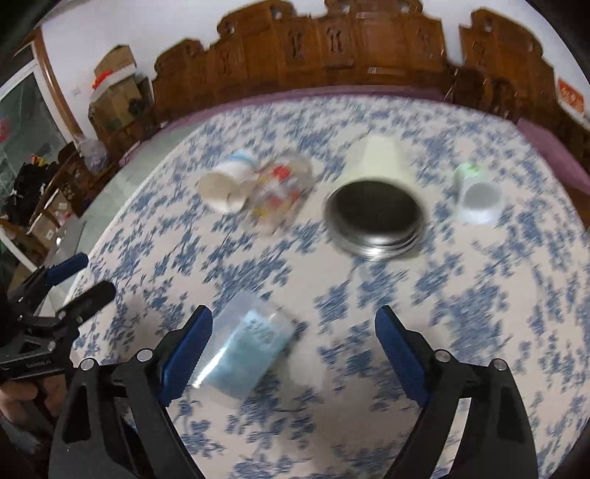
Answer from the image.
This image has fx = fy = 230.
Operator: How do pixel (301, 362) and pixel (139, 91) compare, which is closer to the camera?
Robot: Pixel (301, 362).
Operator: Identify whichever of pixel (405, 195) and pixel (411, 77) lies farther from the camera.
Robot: Pixel (411, 77).
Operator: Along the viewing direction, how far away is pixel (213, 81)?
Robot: ~117.3 centimeters.
